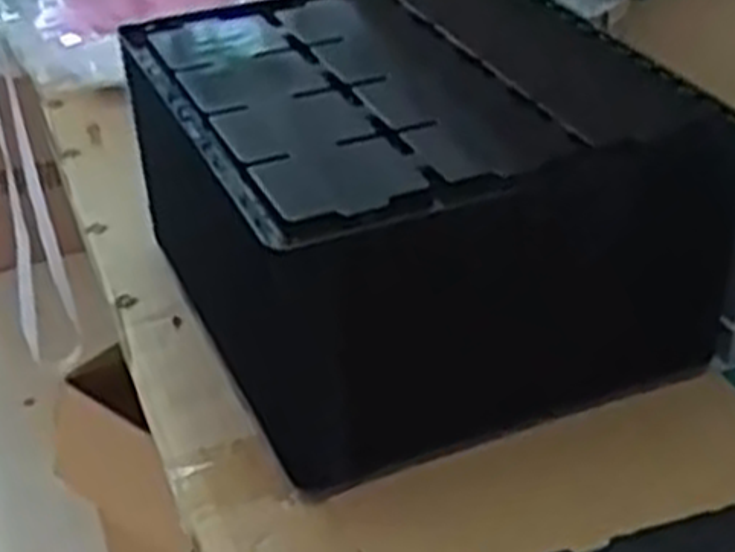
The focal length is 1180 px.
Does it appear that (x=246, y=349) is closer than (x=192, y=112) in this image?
Yes

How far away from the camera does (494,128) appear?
30.95 inches

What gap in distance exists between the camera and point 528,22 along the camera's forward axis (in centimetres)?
96.1

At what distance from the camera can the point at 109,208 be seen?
1085 mm

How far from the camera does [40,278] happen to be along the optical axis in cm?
235.0

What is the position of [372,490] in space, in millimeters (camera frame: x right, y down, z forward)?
(4, 144, 786)

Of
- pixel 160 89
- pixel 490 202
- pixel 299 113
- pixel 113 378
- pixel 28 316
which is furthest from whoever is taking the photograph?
pixel 28 316

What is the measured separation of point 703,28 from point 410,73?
29.88 inches

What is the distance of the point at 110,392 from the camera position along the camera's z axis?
1.452m

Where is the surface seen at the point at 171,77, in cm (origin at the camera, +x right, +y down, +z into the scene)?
(-15.1, -15.4, 92.5)

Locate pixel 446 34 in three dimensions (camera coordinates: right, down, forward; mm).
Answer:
(62, -191, 931)

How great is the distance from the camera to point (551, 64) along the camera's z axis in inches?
34.72

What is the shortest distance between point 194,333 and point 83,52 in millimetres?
487

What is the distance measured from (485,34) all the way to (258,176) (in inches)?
11.42

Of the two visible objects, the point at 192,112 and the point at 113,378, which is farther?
the point at 113,378

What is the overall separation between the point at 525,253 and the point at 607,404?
171mm

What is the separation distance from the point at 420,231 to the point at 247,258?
10.5 centimetres

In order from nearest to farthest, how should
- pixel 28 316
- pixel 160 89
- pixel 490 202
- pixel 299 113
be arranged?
pixel 490 202, pixel 299 113, pixel 160 89, pixel 28 316

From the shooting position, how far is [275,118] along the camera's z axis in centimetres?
80.9

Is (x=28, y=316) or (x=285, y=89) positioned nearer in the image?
(x=285, y=89)

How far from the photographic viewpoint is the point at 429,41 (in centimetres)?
92.0

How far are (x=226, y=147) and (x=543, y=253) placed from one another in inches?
8.59

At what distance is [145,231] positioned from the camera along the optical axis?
103.8 cm
